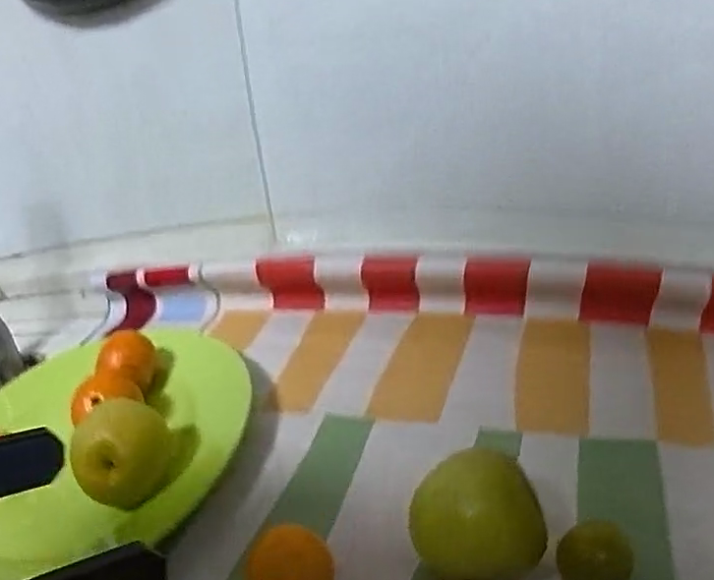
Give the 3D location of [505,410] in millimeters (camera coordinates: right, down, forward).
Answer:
(73, 59, 288)

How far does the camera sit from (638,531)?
0.205 m

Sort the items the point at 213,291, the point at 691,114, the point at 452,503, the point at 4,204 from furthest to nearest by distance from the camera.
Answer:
the point at 4,204, the point at 213,291, the point at 691,114, the point at 452,503

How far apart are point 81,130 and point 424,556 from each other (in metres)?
0.408

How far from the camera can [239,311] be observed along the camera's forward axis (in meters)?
0.433

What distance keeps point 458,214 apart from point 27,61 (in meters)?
0.365

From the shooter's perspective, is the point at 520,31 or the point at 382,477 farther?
the point at 520,31

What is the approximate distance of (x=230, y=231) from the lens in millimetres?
436

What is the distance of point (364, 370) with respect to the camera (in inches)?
13.34

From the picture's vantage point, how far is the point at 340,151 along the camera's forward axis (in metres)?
0.384

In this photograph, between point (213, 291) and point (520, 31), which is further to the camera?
point (213, 291)

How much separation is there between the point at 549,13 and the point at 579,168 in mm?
96

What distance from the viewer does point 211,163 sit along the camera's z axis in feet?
1.363

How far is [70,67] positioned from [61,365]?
22.5cm

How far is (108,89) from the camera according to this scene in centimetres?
41.0

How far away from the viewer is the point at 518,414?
28.4 centimetres

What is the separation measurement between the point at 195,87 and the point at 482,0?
0.631ft

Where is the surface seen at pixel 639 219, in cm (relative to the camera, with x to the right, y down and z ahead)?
(16.7, -5.0, 34.0)

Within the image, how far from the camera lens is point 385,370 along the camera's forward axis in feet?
1.102

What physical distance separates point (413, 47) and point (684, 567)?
0.306m

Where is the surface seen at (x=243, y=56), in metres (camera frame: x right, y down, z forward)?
(-0.077, -0.156, 0.373)

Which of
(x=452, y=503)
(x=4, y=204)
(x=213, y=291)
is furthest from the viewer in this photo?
(x=4, y=204)

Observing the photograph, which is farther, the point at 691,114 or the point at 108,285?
the point at 108,285
